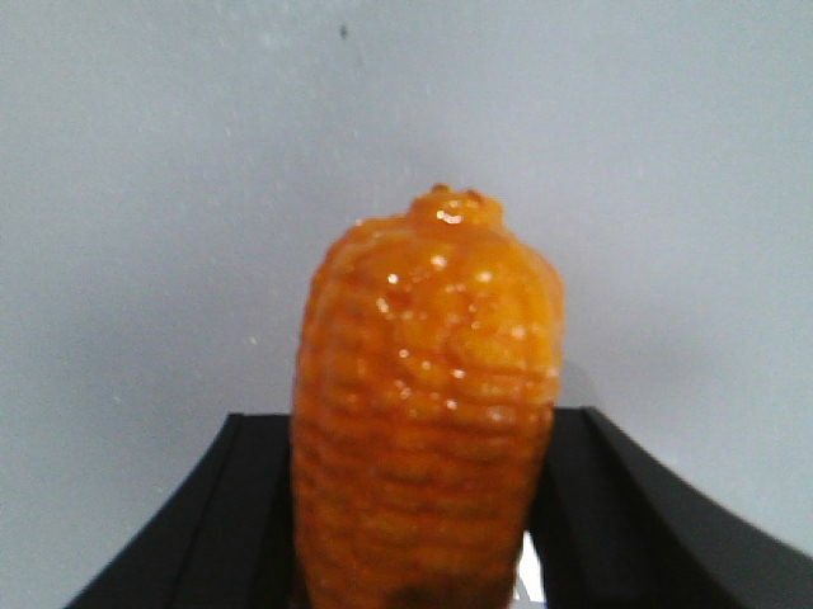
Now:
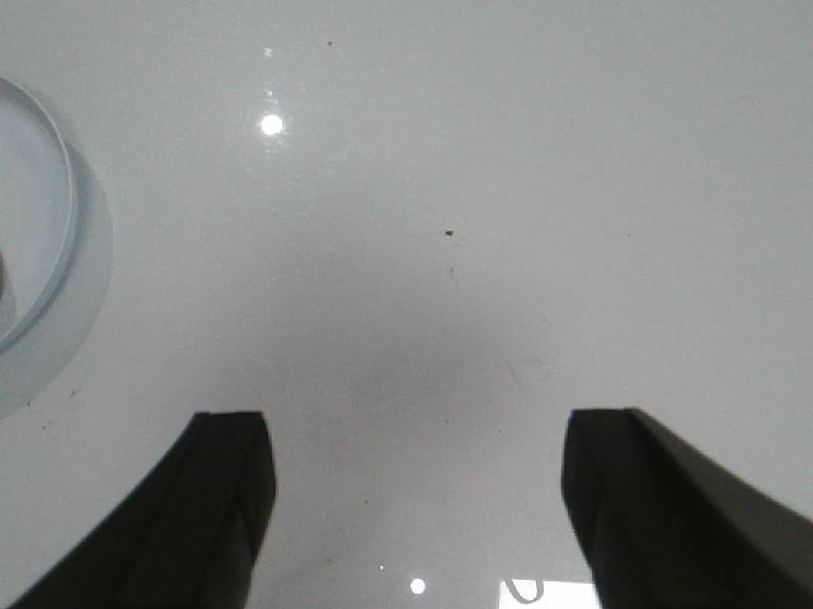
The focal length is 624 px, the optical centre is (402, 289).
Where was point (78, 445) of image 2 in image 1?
out of view
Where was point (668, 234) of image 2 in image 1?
out of view
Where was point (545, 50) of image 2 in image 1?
out of view
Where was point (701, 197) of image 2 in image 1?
out of view
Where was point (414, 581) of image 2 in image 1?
out of view
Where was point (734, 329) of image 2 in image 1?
out of view
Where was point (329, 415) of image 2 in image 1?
out of view
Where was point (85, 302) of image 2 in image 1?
out of view
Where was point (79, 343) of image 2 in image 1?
out of view
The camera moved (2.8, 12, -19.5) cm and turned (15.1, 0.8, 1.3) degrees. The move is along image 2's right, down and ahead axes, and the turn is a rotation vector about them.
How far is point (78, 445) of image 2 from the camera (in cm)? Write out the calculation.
In image 1: out of view, so can't triangulate
Estimated depth ≈ 31.3 cm
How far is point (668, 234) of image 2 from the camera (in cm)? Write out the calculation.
In image 1: out of view, so can't triangulate
Estimated depth ≈ 32.1 cm
